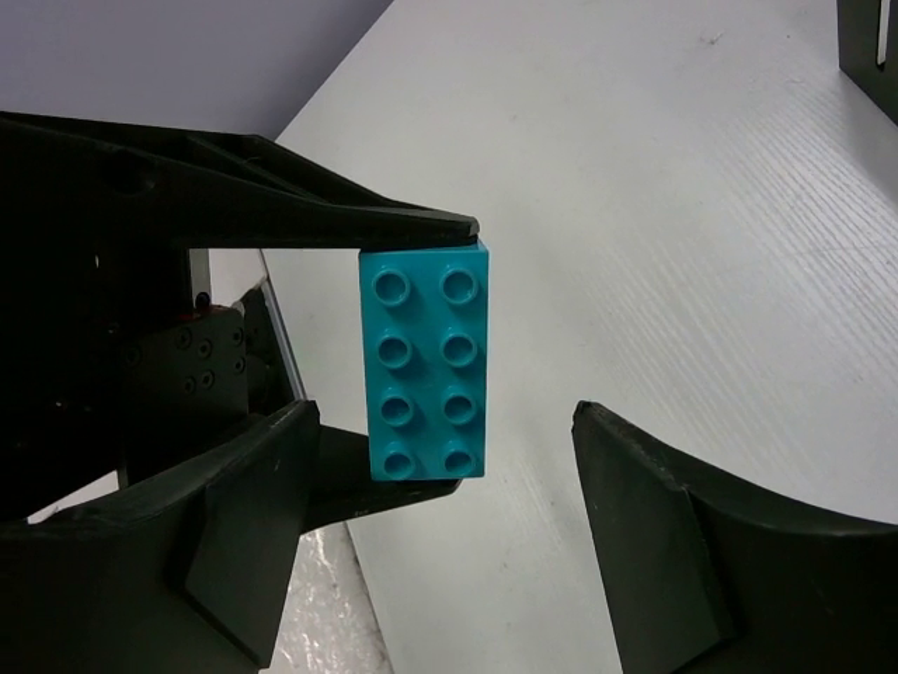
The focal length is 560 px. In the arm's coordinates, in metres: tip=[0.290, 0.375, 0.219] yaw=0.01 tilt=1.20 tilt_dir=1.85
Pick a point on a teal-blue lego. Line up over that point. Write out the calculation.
Teal-blue lego: at (425, 298)
Spot straight below the gripper: (444, 412)
Gap right in the image ~ 0.008 m (measured in the arm's xy plane; from this camera angle, the point appears left of the landing spot)
Gap up in the image ~ 0.026 m
Image right, in the arm's axes = (cos(yaw), sin(yaw)) = (cos(0.01), sin(0.01)) = (1.000, 0.010)
Image up, in the arm's axes = (-sin(yaw), cos(yaw)) = (-0.010, 1.000)
Move = gap right * image right + gap up * image up = 0.008 * (1.000, 0.010) + 0.026 * (-0.010, 1.000) = (0.008, 0.026) m
Goal = tip + move = (0.290, 0.375) + (0.008, 0.026) = (0.298, 0.401) m
Length of the move = sqrt(0.008**2 + 0.026**2) = 0.027 m
Lined up to begin with (within 0.02 m)? 0.027 >= 0.02, so no
